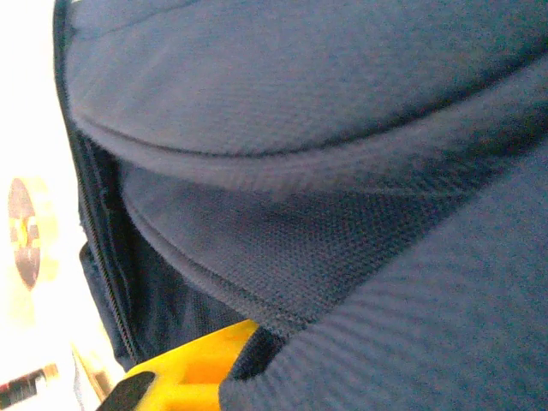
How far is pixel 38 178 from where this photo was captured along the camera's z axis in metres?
0.427

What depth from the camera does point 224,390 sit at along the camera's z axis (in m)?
0.059

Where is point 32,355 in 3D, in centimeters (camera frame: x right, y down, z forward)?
(-41.6, 25.5, 57.6)

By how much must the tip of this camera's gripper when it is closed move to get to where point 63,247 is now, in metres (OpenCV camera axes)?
(-0.253, 0.011, 0.308)

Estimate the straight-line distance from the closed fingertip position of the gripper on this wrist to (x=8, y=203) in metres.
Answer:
0.532

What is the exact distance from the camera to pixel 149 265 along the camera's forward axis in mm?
170

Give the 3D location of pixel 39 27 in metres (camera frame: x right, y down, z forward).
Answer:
(-0.265, -0.204, 0.378)

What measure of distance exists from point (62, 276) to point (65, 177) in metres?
0.128

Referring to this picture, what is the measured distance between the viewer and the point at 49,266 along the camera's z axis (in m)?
0.411

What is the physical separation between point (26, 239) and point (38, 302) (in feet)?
0.413

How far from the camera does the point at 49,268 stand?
16.23 inches

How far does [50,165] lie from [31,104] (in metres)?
0.099

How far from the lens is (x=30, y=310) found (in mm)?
578

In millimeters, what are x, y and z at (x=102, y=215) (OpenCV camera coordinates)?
(-82, 3, 161)

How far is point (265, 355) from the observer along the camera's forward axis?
0.070m

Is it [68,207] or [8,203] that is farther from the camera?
[8,203]

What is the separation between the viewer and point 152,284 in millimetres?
167

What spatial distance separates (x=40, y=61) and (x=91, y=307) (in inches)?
11.55

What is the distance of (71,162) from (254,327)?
0.358 meters

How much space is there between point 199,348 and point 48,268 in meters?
0.430

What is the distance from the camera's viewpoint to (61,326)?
0.438 m
